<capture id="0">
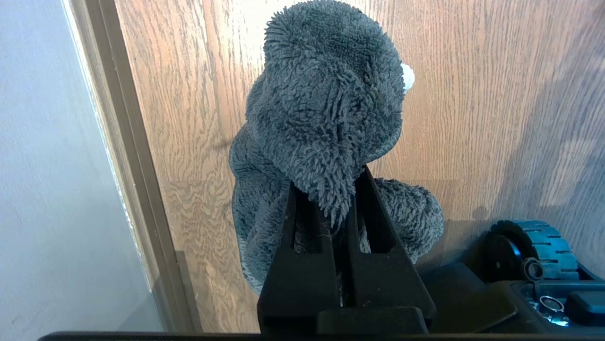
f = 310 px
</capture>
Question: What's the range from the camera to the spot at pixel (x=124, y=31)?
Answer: Its depth is about 42.3 cm.

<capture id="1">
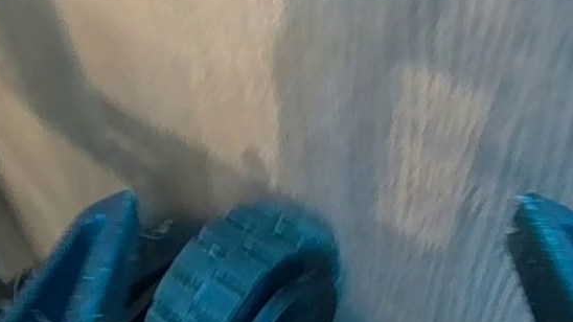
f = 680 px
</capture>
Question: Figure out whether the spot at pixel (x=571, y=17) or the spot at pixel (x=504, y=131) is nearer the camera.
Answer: The spot at pixel (x=571, y=17) is in front.

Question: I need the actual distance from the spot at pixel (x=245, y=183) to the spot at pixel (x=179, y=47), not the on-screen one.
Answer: That's roughly 10.4 cm.

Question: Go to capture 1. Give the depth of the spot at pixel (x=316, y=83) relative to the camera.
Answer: Roughly 36.9 cm.

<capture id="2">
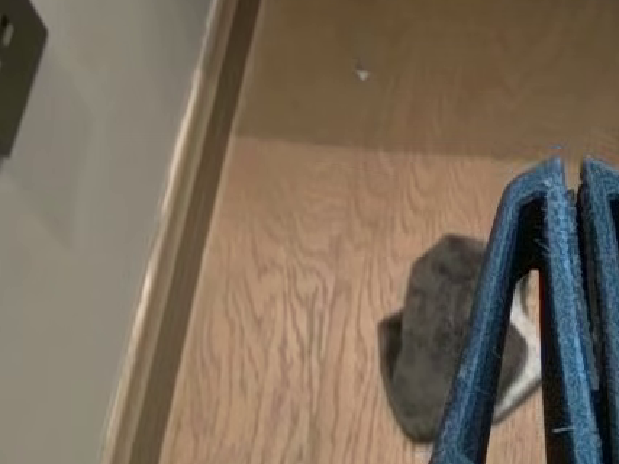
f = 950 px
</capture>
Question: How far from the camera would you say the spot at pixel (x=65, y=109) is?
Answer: 61.1 cm from the camera.

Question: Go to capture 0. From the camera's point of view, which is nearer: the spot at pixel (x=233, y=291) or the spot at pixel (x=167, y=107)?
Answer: The spot at pixel (x=167, y=107) is the nearer one.

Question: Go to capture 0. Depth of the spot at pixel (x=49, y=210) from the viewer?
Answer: Its depth is about 32.6 cm.

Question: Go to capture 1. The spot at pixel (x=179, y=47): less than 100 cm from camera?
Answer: Yep.

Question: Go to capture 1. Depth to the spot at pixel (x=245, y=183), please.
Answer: 48.2 cm, roughly.

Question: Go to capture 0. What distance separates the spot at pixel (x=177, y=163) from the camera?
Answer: 50.6 cm or so.

